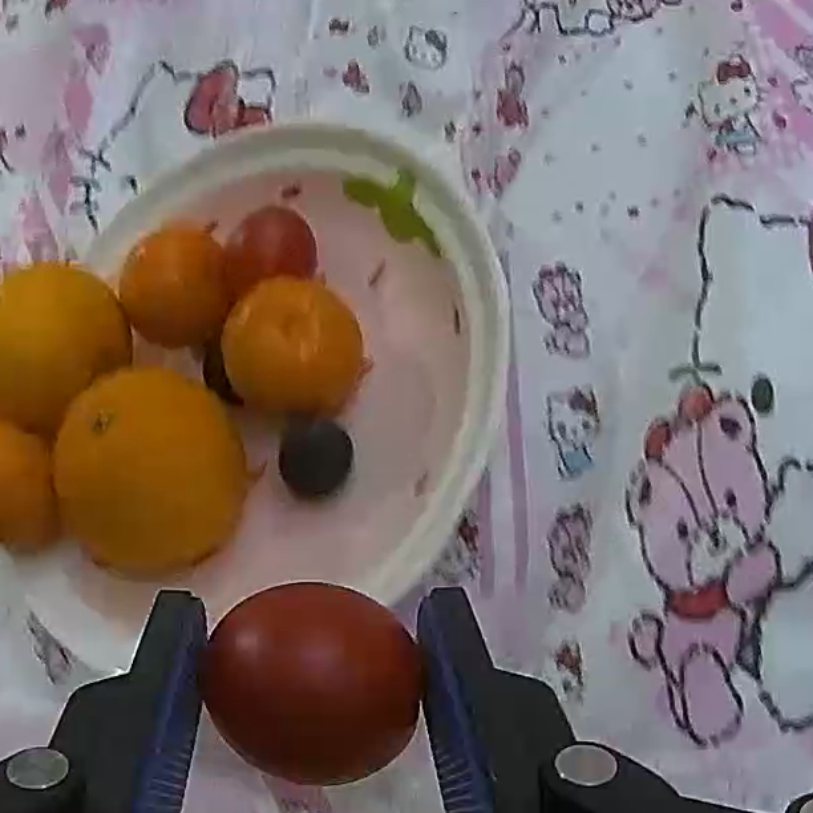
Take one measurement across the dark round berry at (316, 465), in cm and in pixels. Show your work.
Actual size ~ 2.4 cm
Opposite edges: (316, 419), (316, 500)
Size in pixels = 500 - 419 = 81 px
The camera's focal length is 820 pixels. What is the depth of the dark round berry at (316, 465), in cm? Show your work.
Distance from the camera = focal length * actual size / size in pixels = 820 * 2.4 / 81 = 24.3 cm
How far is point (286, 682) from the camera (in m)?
0.106
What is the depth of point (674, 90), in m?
0.228
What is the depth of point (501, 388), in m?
0.206
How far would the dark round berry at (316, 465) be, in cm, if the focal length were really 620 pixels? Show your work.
Distance from the camera = focal length * actual size / size in pixels = 620 * 2.4 / 81 = 18.4 cm
